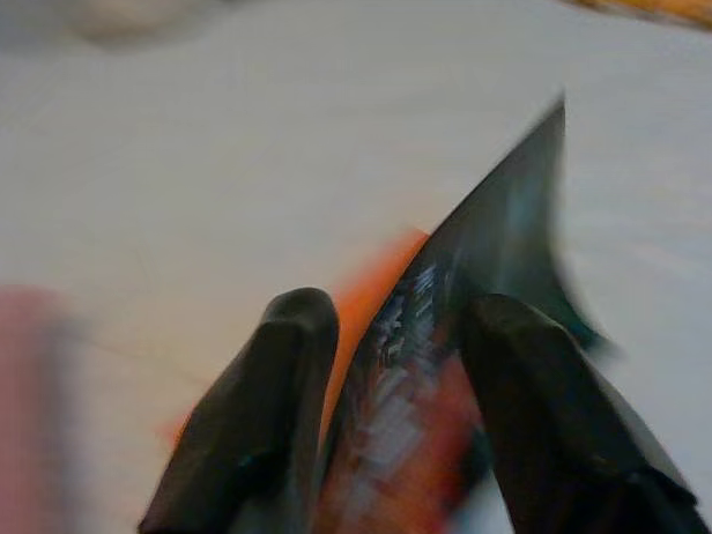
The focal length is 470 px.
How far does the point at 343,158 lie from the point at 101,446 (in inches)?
10.25

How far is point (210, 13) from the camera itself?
82.2 cm

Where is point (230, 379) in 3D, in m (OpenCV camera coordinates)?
(-0.018, 0.016, 0.068)

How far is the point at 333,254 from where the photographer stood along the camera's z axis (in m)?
0.300

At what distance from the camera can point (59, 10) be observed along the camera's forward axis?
2.812 feet

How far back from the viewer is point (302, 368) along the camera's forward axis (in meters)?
0.069

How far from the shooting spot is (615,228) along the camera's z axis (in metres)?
0.285

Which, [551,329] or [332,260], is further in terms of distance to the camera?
[332,260]

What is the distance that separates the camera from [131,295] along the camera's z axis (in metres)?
0.300

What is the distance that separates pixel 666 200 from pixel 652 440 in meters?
0.290

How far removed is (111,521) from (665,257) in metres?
0.307

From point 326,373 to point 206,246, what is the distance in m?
0.256

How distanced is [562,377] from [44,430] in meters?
0.255

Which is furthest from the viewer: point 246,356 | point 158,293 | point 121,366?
point 158,293

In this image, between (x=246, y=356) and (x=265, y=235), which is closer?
(x=246, y=356)

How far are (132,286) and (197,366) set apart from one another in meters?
0.092

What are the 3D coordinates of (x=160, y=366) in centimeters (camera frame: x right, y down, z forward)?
(-10.5, 5.4, 25.4)

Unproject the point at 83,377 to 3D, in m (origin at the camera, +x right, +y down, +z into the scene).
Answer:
(-0.146, 0.059, 0.256)

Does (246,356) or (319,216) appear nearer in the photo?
(246,356)

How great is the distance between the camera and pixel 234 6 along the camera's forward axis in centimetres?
82.7

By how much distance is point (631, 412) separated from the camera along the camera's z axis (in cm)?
6.5

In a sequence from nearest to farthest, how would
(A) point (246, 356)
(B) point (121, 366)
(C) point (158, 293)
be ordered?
(A) point (246, 356) < (B) point (121, 366) < (C) point (158, 293)

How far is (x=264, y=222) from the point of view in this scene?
1.107 ft
